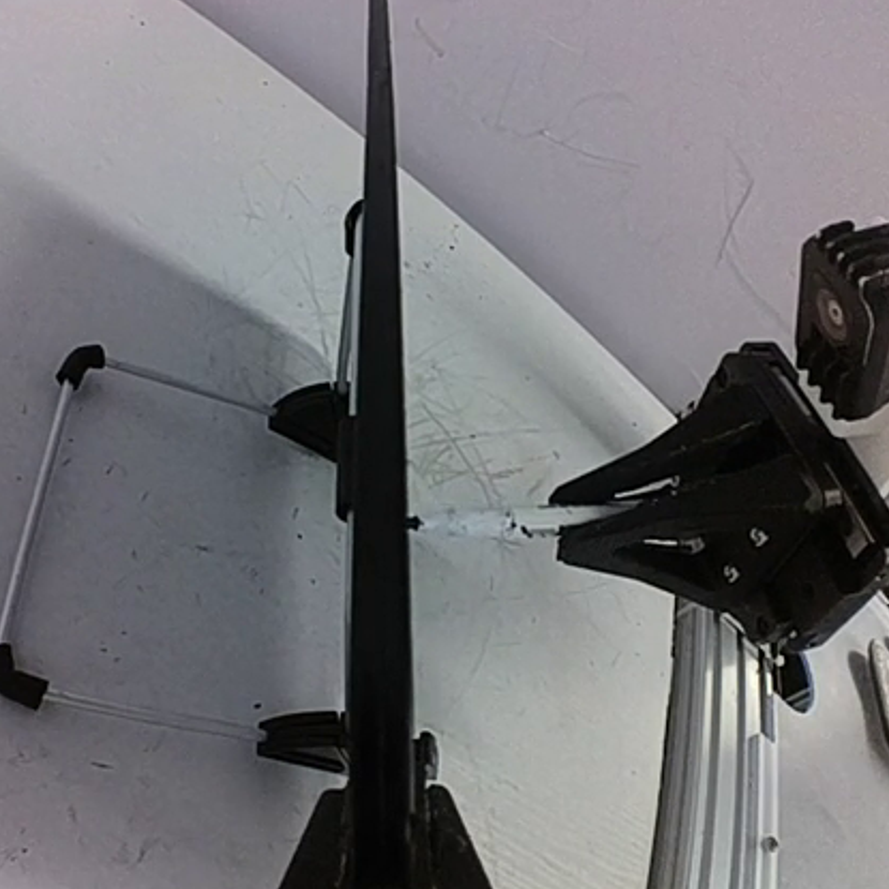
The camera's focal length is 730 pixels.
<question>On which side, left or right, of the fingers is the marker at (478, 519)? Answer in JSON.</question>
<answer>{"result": "right"}</answer>
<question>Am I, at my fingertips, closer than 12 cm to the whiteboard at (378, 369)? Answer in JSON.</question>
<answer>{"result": true}</answer>
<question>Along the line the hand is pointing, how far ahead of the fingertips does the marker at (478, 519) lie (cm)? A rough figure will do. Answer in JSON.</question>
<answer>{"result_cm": 12}</answer>
